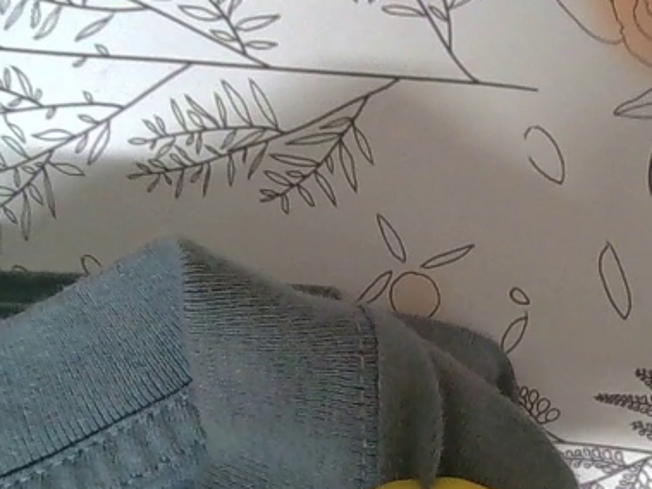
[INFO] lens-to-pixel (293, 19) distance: 124 millimetres
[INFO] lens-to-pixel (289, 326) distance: 103 millimetres
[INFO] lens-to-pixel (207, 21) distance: 129 millimetres
